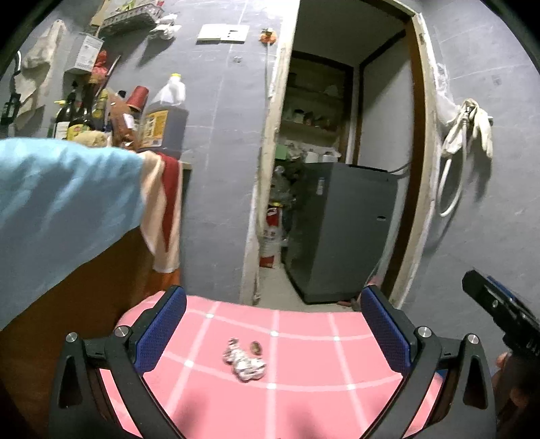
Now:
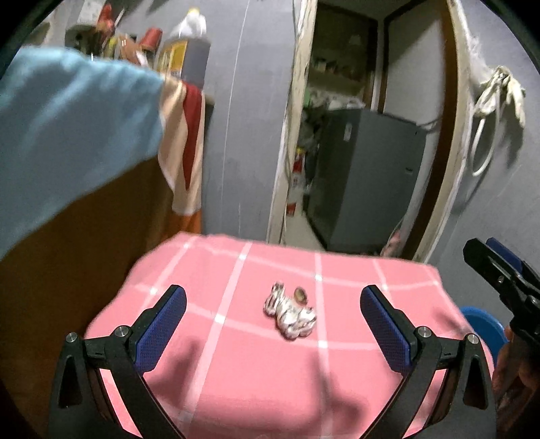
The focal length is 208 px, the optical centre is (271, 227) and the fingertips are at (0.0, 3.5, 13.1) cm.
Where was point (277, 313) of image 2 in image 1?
[232, 361]
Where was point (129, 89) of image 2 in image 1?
[116, 176]
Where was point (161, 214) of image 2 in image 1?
[144, 274]
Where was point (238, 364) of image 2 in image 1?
[202, 396]
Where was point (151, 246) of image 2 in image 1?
[135, 301]
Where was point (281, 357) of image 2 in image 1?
[236, 393]
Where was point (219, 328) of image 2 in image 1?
[189, 370]
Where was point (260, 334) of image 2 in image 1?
[220, 376]
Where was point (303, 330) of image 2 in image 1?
[254, 375]
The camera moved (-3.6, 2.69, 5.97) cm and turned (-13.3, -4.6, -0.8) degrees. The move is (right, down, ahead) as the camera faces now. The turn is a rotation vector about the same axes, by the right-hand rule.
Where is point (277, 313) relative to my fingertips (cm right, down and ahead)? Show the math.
In image 1: (232, 361)
Lens distortion: too large to triangulate
Depth ≈ 18.7 cm
Right of the camera ≈ 0.6 cm
Down from the camera ≈ 8.2 cm
Offset = (right, down, depth) - fingertips = (0.6, 8.2, 18.7) - (0.0, 3.5, 13.1) = (0.6, 4.7, 5.6) cm
Would the fingertips close on that exact spot? no
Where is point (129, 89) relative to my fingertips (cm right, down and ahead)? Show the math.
In image 1: (116, 176)
Lens distortion: too large to triangulate
Depth ≈ 14.0 cm
Right of the camera ≈ -14.7 cm
Down from the camera ≈ -14.3 cm
Offset = (right, down, depth) - fingertips = (-14.7, -14.3, 14.0) - (0.0, 3.5, 13.1) = (-14.7, -17.8, 0.9) cm
Would the fingertips close on that exact spot? no
